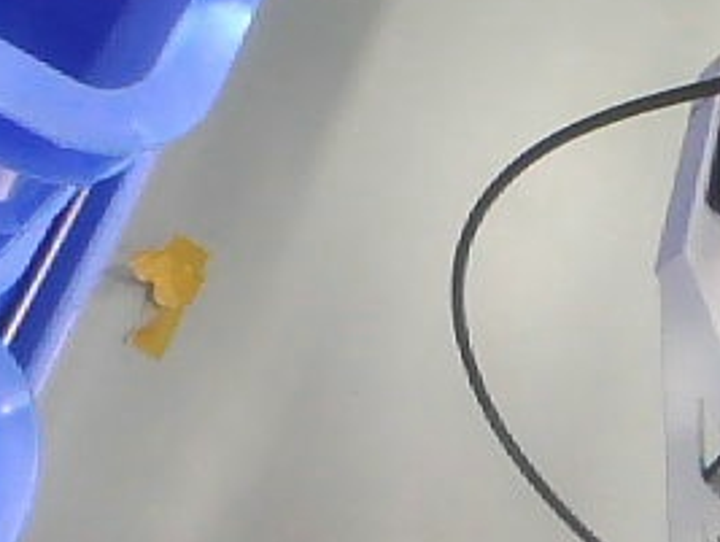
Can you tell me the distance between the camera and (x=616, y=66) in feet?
5.254

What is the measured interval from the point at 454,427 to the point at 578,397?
152 mm

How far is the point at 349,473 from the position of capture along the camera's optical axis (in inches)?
50.54

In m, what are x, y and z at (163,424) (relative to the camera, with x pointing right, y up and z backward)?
(-0.180, -0.139, -1.230)

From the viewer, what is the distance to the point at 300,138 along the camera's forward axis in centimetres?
139.6

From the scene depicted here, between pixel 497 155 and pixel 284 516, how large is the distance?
478mm

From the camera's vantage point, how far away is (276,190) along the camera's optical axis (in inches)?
53.61

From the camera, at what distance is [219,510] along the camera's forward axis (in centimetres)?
122.2

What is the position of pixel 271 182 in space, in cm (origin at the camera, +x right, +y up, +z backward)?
(-9.1, 9.1, -136.3)

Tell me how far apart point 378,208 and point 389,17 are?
0.246m

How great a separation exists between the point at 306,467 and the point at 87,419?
0.209 m

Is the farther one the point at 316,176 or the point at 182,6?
the point at 316,176

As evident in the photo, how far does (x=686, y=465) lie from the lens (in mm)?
629

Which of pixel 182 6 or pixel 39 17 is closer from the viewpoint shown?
pixel 182 6

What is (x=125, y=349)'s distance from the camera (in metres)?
1.242

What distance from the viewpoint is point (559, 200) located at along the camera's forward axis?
1500mm

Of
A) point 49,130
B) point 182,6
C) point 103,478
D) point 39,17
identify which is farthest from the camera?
point 103,478

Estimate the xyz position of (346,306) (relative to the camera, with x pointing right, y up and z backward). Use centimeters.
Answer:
(-1.4, -3.4, -134.4)

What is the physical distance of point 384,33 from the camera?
148.9cm

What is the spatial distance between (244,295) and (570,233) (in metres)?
0.393

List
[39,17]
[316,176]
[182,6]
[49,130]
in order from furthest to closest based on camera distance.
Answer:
1. [316,176]
2. [39,17]
3. [182,6]
4. [49,130]

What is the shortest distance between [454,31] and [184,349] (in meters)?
0.520

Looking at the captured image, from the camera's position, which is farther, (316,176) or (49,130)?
(316,176)
